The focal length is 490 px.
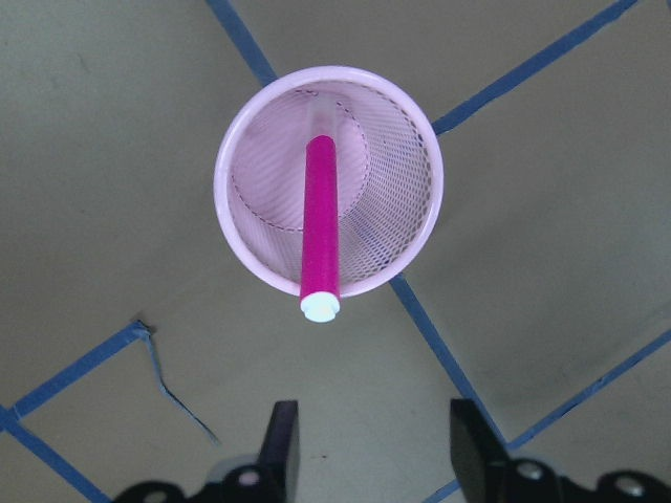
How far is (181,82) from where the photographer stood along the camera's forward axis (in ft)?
0.83

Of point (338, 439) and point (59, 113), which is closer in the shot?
point (59, 113)

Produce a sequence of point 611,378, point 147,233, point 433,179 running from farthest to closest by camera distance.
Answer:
1. point 611,378
2. point 147,233
3. point 433,179

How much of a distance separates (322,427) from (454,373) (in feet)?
0.33

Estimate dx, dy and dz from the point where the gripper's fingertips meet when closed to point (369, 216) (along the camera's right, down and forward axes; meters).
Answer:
(0.005, -0.077, 0.102)

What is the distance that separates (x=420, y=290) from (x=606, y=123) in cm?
16.1

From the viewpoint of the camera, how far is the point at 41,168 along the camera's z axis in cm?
25.1

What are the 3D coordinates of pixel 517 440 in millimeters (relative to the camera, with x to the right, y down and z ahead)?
(139, 147, 378)

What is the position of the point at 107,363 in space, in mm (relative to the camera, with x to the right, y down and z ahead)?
(-137, 66, 289)

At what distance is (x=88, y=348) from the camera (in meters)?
0.28

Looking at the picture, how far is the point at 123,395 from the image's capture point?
29.7cm

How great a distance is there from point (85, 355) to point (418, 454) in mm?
238

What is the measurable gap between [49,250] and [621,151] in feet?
1.17

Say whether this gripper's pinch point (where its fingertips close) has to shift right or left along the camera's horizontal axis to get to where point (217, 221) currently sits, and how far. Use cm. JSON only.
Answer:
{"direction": "left", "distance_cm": 8.0}

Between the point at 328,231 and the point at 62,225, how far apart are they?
157 millimetres

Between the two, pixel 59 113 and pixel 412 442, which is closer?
pixel 59 113

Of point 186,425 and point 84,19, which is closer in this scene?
point 84,19

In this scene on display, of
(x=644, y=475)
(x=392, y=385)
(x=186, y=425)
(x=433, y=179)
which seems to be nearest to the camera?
(x=644, y=475)

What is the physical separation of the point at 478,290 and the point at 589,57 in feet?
0.53

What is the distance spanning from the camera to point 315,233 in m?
0.20

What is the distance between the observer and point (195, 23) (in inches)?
9.72

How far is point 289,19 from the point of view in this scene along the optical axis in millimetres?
256

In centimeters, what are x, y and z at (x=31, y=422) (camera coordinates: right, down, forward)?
(-18.3, 10.3, 29.0)

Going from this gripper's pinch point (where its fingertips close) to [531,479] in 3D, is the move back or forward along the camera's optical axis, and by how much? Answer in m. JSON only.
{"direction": "back", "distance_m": 0.054}

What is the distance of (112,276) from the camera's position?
0.903 feet

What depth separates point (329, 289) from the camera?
0.18 metres

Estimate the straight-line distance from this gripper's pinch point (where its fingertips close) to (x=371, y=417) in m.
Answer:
0.19
